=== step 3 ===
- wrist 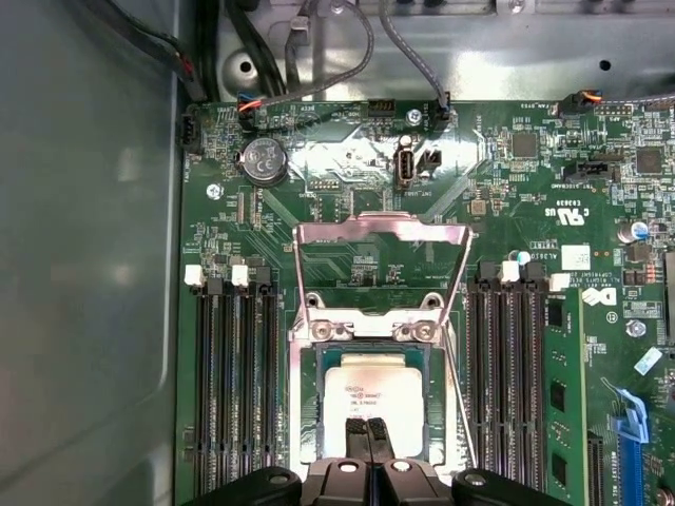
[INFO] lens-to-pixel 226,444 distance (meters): 0.189
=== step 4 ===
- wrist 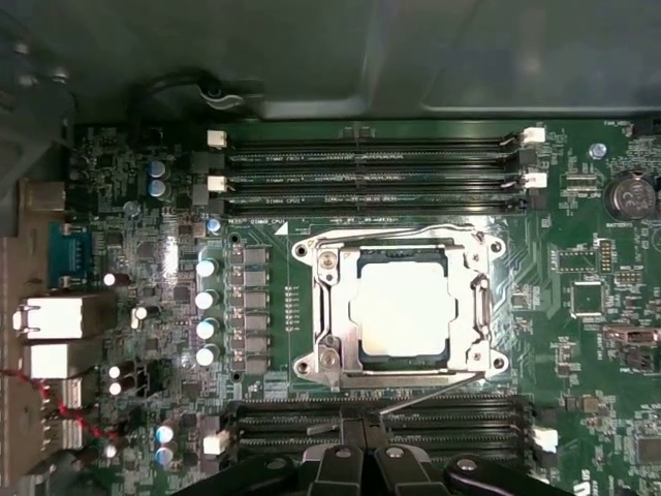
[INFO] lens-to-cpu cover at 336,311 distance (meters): 0.192
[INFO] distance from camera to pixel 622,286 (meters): 0.199
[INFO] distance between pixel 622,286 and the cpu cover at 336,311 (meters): 0.142
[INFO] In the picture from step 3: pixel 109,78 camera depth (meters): 0.144
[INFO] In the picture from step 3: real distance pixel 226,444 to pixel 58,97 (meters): 0.152
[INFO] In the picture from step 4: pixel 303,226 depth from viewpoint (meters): 0.198
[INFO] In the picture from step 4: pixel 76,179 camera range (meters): 0.194
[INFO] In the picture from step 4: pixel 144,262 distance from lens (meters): 0.197
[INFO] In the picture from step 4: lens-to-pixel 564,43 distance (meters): 0.136
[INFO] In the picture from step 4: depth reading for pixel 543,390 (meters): 0.197
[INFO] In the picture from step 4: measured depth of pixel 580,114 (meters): 0.198
